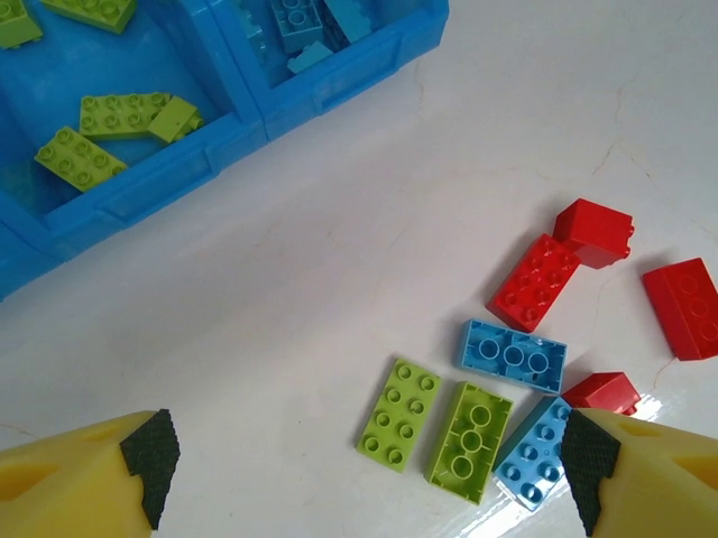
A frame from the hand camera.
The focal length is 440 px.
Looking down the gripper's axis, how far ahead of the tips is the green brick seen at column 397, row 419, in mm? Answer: 138 mm forward.
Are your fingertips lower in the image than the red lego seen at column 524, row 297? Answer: Yes.
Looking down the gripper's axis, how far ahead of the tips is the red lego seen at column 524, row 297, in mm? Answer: 185 mm forward.
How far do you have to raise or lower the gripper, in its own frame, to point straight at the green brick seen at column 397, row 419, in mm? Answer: You'd move 133 mm down.
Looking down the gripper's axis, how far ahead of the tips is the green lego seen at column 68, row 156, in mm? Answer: 231 mm forward.
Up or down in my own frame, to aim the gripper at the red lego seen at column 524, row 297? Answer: Go down.
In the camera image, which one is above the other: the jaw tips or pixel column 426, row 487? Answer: In the camera image, the jaw tips are above pixel column 426, row 487.
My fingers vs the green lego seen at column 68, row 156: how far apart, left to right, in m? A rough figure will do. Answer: Probably 0.20 m left.
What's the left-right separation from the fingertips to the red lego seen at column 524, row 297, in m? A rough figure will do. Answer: It comes to 0.11 m right.
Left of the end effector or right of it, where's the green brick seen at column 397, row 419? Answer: Going by the photo, right.
